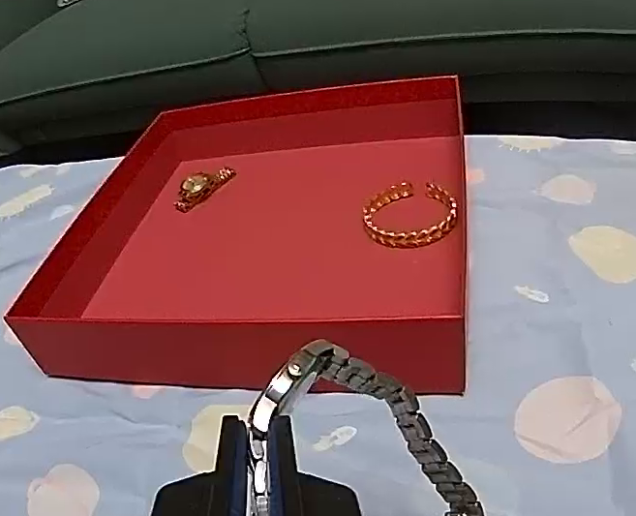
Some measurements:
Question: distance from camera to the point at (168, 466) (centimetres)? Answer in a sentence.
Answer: The camera is separated from the point at (168, 466) by 25.6 cm.

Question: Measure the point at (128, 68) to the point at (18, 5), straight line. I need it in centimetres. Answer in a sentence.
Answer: The vector from the point at (128, 68) to the point at (18, 5) has a length of 54.7 cm.

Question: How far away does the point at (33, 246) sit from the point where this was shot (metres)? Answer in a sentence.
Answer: In this image, the depth of the point at (33, 246) is roughly 0.435 m.

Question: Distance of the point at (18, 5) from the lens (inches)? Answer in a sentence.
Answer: In camera coordinates, the point at (18, 5) has a depth of 49.9 in.

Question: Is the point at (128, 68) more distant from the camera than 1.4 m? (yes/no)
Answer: No

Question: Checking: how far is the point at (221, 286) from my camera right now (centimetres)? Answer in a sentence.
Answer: The distance between the lens and the point at (221, 286) is 35.3 cm.

